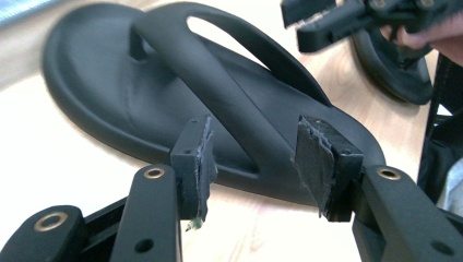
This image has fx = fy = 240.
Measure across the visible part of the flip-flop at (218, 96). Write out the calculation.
Physical size: about 29.0 cm
Endpoints: (46, 44), (378, 145)
Size in pixels = sqrt((378 - 46)^2 + (145 - 44)^2) = 347 px
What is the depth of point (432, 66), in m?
0.371
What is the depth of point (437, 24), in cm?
16.2
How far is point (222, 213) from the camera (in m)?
0.169
